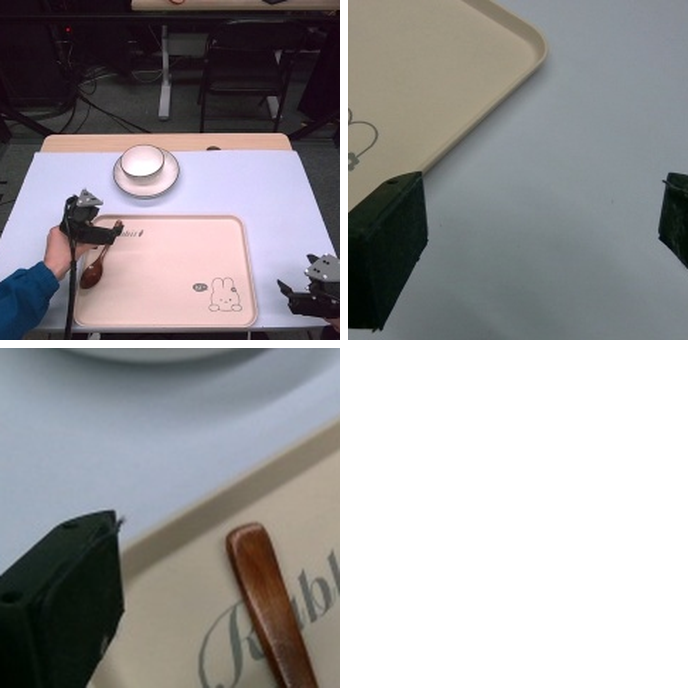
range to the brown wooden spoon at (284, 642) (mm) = 150
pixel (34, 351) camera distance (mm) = 236
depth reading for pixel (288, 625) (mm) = 152
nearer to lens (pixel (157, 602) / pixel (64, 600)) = pixel (64, 600)
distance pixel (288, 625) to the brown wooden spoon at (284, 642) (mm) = 6
